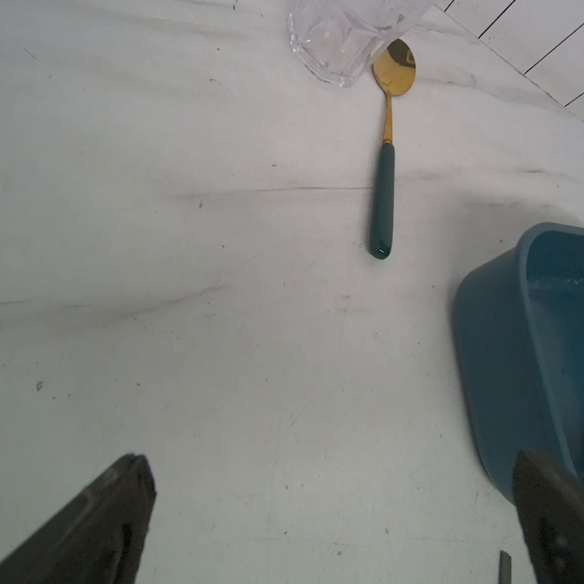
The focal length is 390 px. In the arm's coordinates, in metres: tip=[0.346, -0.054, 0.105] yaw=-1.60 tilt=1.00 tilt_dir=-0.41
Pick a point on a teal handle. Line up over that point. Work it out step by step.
Teal handle: pixel (380, 236)
Where the gripper would land: (214, 455)
Gap right in the picture ~ 0.089 m
Gap up in the picture ~ 0.114 m
Picture right, in the arm's axes = (cos(yaw), sin(yaw)) = (cos(-1.60), sin(-1.60)) = (-0.029, -1.000)
Picture up, in the arm's axes = (-sin(yaw), cos(yaw)) = (1.000, -0.029)
Move = gap right * picture right + gap up * picture up = 0.089 * (-0.029, -1.000) + 0.114 * (1.000, -0.029) = (0.111, -0.092) m
Goal = tip + move = (0.346, -0.054) + (0.111, -0.092) = (0.457, -0.146) m
Length of the move = sqrt(0.111**2 + (-0.092)**2) = 0.144 m
Lined up to begin with (within 0.02 m)? 0.144 >= 0.02, so no
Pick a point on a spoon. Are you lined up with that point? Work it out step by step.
Spoon: pixel (396, 68)
Where the gripper would land: (214, 455)
Gap right in the picture ~ 0.108 m
Gap up in the picture ~ 0.250 m
Picture right, in the arm's axes = (cos(yaw), sin(yaw)) = (cos(-1.60), sin(-1.60)) = (-0.029, -1.000)
Picture up, in the arm's axes = (-sin(yaw), cos(yaw)) = (1.000, -0.029)
Move = gap right * picture right + gap up * picture up = 0.108 * (-0.029, -1.000) + 0.250 * (1.000, -0.029) = (0.247, -0.115) m
Goal = tip + move = (0.346, -0.054) + (0.247, -0.115) = (0.593, -0.169) m
Length of the move = sqrt(0.247**2 + (-0.115)**2) = 0.272 m
Lined up (within 0.02 m)? 0.272 >= 0.02, so no
